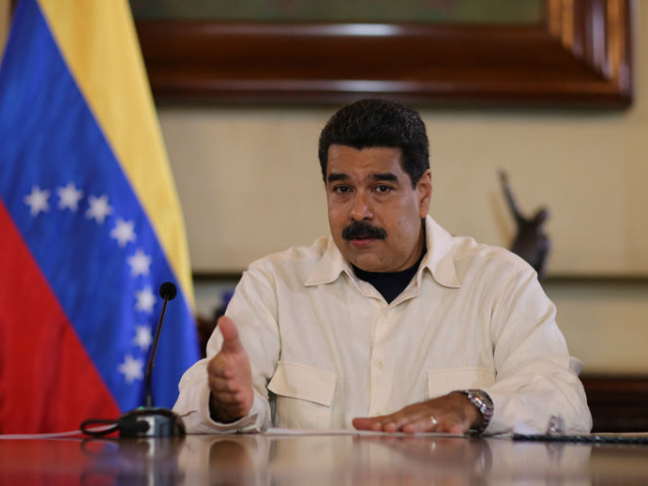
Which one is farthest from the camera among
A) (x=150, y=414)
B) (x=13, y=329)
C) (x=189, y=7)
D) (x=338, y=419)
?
(x=189, y=7)

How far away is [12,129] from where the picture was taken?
6016mm

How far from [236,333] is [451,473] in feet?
4.99

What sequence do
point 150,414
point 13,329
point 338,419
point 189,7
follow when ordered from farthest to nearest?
point 189,7, point 13,329, point 338,419, point 150,414

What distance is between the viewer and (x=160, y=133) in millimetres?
6801

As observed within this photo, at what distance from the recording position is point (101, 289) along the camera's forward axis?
5.82 metres

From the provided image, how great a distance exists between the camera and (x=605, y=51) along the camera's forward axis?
6773mm

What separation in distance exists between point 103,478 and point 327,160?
288 centimetres

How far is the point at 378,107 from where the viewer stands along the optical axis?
4742 millimetres

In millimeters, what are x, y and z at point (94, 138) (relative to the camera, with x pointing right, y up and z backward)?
(-794, 361, -6055)

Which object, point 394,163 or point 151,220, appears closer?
point 394,163

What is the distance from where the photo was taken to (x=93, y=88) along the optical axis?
6149mm

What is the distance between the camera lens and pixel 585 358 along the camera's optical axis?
6.73 m

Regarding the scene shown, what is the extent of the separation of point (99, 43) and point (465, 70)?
4.76 feet

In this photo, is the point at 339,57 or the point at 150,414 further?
the point at 339,57

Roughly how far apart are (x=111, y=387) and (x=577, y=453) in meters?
3.05

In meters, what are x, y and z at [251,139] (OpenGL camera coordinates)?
(-0.28, 0.41, -6.87)

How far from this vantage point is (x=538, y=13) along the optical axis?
22.4 ft

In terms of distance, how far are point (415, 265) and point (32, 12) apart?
6.40ft

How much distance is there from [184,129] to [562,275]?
1.57 metres

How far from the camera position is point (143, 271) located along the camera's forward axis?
5934 mm

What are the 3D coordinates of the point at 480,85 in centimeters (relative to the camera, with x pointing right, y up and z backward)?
(60, 60, -671)

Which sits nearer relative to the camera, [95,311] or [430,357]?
[430,357]
